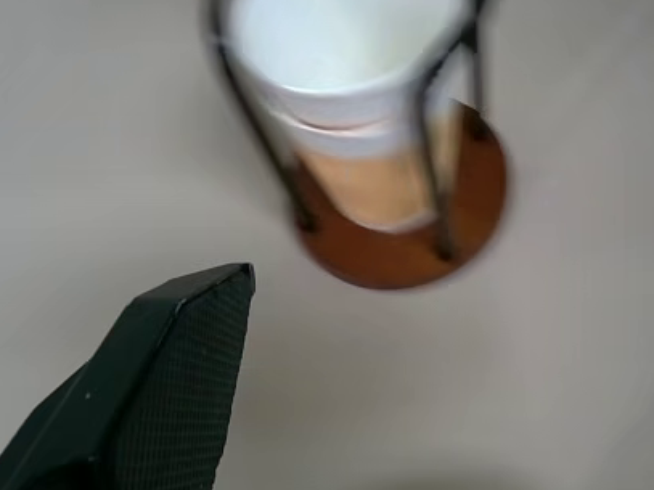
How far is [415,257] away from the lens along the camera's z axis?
273 mm

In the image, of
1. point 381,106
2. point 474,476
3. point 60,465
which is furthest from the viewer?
point 474,476

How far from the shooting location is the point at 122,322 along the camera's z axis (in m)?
0.078

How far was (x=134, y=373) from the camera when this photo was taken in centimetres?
6.8

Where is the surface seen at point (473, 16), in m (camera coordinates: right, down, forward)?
(0.042, -0.066, 0.179)

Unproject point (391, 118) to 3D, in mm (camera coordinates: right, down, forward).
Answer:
(20, -39, 195)

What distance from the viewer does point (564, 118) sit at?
295mm

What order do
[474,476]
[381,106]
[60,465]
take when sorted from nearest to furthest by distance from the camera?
[60,465] → [381,106] → [474,476]

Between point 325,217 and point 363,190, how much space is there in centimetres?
5.6

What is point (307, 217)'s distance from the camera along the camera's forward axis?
277mm

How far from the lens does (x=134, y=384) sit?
0.220 feet

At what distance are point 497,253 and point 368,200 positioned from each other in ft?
0.231

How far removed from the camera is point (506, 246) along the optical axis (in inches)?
10.89

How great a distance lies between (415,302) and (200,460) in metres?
0.200

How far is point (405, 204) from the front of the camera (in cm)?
25.0

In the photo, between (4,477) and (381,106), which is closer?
(4,477)

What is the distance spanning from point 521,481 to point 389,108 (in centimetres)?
14.7

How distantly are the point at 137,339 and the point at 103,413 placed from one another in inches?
0.43

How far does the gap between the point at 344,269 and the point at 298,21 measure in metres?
0.108

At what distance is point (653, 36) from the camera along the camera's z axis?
30.4 cm

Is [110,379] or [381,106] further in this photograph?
[381,106]

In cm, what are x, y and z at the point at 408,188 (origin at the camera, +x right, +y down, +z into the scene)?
(3.1, -2.1, 23.6)
